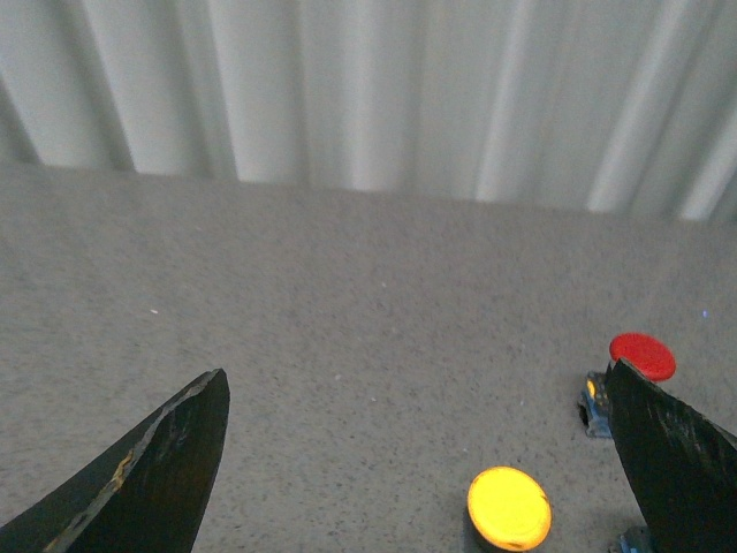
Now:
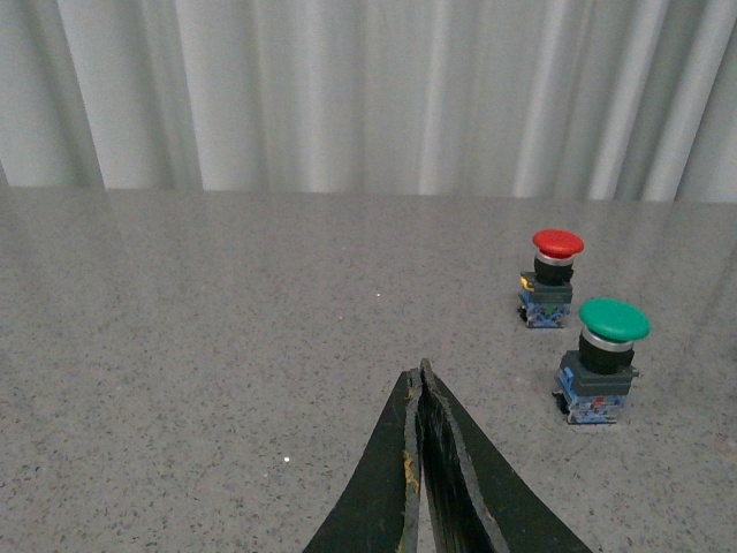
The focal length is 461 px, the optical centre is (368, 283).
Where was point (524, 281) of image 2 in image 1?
[591, 387]
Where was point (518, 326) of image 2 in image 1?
[576, 432]
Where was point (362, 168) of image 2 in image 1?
[413, 166]
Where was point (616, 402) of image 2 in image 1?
out of view
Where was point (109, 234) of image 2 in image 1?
[136, 244]
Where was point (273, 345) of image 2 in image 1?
[294, 436]
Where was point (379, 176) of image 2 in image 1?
[432, 176]
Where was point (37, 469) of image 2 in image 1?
out of view
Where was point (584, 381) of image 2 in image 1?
out of view
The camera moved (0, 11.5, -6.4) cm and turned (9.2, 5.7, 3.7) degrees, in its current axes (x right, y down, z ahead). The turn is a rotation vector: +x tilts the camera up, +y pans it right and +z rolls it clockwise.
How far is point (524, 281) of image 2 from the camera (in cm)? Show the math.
Same point in image 1: (591, 387)
Lens distortion: small
With the camera's turn undone = (591, 387) rotated by (-9.2, -5.7, -3.7) degrees = (554, 448)
Shift in y = 448 - 281 = 167 px
Pixels from centre = 448 - 283 = 165 px
Depth = (focal length * move down - pixels from centre * move ahead) / shift = (461 * 11.5 - 165 * (-6.4)) / 167 = (5301.5 - (-1056)) / 167 = 6357.5 / 167 = 38.1 cm
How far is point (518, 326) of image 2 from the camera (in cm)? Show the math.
Same point in image 1: (576, 432)
Lens distortion: small
With the camera's turn undone = (576, 432) rotated by (-9.2, -5.7, -3.7) degrees = (546, 498)
Shift in y = 498 - 326 = 172 px
Pixels from centre = 498 - 283 = 215 px
Depth = (focal length * move down - pixels from centre * move ahead) / shift = (461 * 11.5 - 215 * (-6.4)) / 172 = (5301.5 - (-1376)) / 172 = 6677.5 / 172 = 38.8 cm
